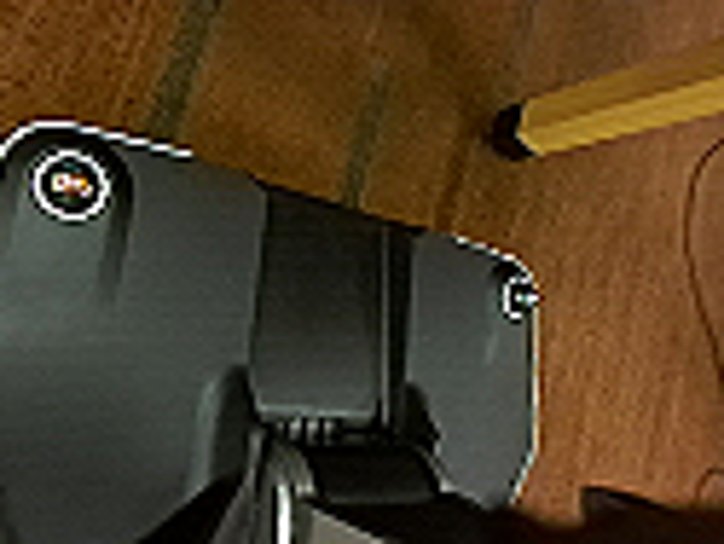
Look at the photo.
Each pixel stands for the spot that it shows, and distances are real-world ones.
How far is the point at (234, 355) away from the point at (668, 326)? Reply in plain English.
Somewhere around 142.5 cm.
Range to the point at (668, 326)? Reply in plain English.
The point at (668, 326) sits about 151.5 cm away.
Depth of the point at (234, 355) from the viewer? Reply in plain English.
Roughly 46.9 cm from the viewpoint.
depth from camera for the point at (188, 95)
Reply in plain English.
That's 73.7 cm.
Estimate the extra distance from the camera to the point at (460, 31) compared with the point at (60, 118). Reply in plain English.
40.6 cm more distance.
How far is the point at (495, 37) away from the point at (495, 95)? Reply in plain English.
11.9 cm or so.
Can you tell how far the point at (495, 37) is from the camera? Reply in plain English.
I'd say 110.3 cm.
